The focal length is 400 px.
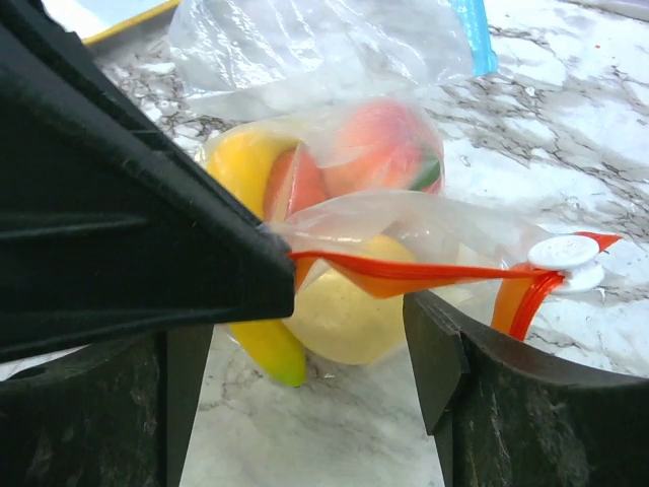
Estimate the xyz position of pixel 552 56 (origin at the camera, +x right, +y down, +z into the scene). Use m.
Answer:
(0.216, -0.180, 0.377)

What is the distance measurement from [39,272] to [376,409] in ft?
0.683

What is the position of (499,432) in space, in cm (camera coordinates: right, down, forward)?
(3.1, 3.4, 7.2)

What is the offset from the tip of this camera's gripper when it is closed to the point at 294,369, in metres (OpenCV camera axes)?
(-0.011, 0.053, 0.080)

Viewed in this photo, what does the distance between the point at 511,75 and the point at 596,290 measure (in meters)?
0.216

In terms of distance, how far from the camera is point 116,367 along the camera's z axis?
0.259 ft

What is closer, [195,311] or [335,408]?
[195,311]

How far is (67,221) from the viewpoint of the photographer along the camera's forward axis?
0.238 feet

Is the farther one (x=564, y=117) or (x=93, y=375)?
(x=564, y=117)

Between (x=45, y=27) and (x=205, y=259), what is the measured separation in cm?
5.4

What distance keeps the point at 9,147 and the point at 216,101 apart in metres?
0.350

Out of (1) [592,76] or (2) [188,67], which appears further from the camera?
(2) [188,67]

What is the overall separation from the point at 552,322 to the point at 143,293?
25.6 centimetres

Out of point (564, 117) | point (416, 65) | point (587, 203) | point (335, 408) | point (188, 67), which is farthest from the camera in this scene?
point (188, 67)

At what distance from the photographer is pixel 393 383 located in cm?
24.7

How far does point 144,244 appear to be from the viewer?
7.7cm

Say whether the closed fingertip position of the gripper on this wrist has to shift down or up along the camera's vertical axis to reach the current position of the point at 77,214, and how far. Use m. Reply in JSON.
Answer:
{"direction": "up", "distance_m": 0.024}

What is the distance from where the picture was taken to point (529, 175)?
1.025ft

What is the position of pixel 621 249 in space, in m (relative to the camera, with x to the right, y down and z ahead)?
(0.205, 0.003, 0.275)

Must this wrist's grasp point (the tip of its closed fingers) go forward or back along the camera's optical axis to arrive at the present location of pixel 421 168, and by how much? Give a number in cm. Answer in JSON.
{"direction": "forward", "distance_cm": 7.4}

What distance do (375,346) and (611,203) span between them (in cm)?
22.4

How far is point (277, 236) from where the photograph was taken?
96 millimetres

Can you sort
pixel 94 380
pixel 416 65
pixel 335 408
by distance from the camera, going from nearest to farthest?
pixel 94 380
pixel 335 408
pixel 416 65

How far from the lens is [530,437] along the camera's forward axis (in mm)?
63

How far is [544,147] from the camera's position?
1.063 ft

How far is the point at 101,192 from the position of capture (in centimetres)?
7.2

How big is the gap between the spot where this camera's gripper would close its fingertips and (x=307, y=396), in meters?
0.124
